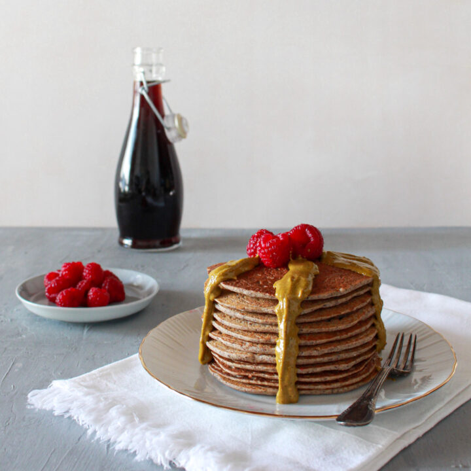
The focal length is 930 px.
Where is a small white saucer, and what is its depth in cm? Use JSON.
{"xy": [127, 307], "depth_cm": 70.5}
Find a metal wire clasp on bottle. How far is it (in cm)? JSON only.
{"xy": [170, 119], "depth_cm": 92.5}
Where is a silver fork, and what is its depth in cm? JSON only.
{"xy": [373, 390], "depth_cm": 55.3}
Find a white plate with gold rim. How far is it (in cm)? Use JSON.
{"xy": [205, 388], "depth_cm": 57.8}
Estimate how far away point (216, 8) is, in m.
1.18
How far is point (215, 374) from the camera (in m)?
0.59
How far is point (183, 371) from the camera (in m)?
0.60
